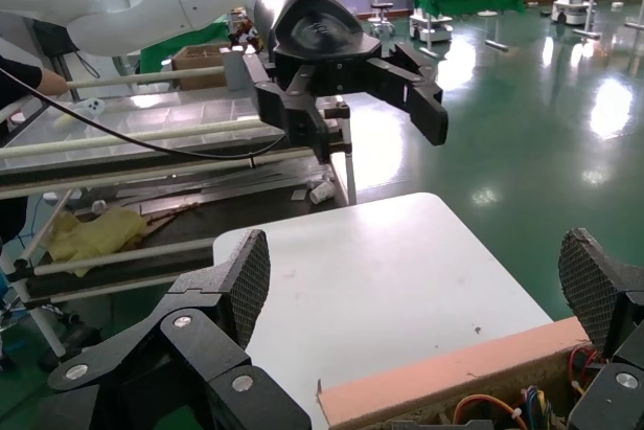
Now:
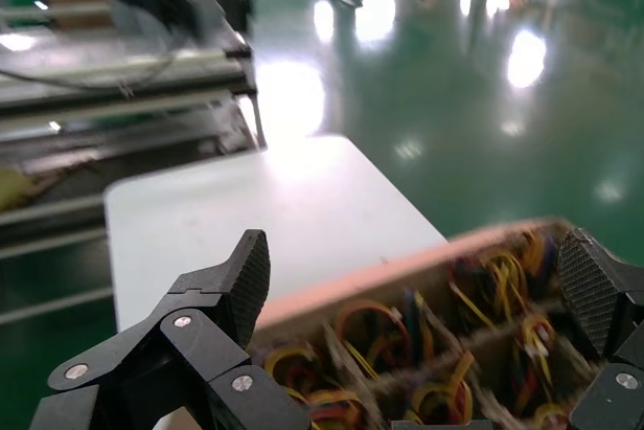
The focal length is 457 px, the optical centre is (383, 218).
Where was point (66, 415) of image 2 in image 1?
on the gripper
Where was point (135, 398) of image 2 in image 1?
on the gripper
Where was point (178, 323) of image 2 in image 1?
on the gripper
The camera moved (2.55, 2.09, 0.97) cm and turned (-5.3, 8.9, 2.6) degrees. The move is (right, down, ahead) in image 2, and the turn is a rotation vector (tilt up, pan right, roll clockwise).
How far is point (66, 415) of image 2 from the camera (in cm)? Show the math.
Same point in image 1: it moves with the camera, so can't triangulate
Depth by eye ≈ 7.4 cm
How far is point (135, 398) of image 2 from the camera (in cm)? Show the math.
Same point in image 1: it moves with the camera, so can't triangulate
Depth by eye ≈ 9.0 cm
